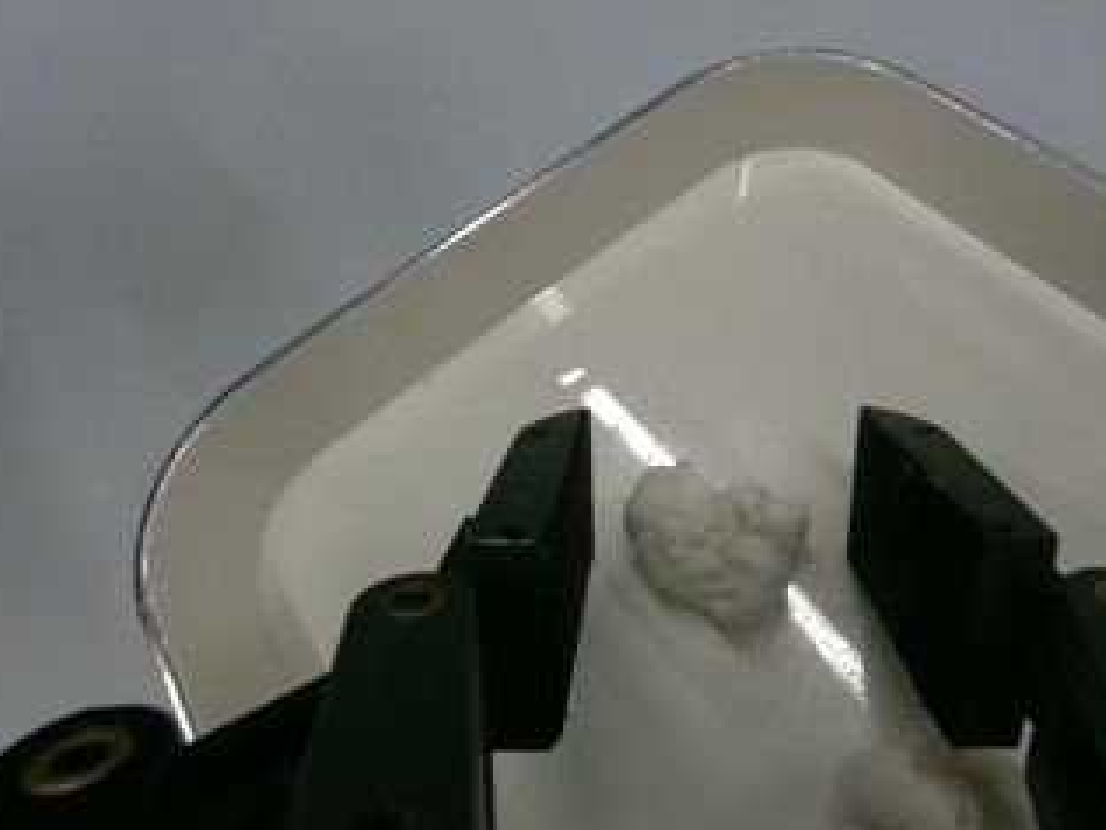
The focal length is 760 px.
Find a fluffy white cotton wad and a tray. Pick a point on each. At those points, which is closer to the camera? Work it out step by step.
Fluffy white cotton wad: at (715, 537), depth ≈ 10.1 cm
Tray: at (813, 250), depth ≈ 14.1 cm
Compare the depths: 10.1 < 14.1
Closer: fluffy white cotton wad
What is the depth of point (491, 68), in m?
0.188
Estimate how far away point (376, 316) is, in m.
0.130
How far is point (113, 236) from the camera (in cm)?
17.8
